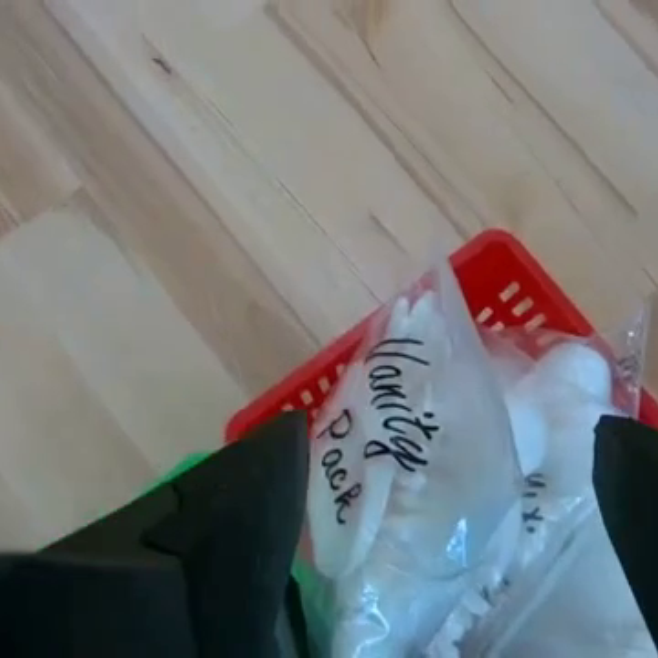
Input: Quick one: fingertip distance to the red basket at (501, 276)?
Output: Around 3.9 inches to the red basket at (501, 276).
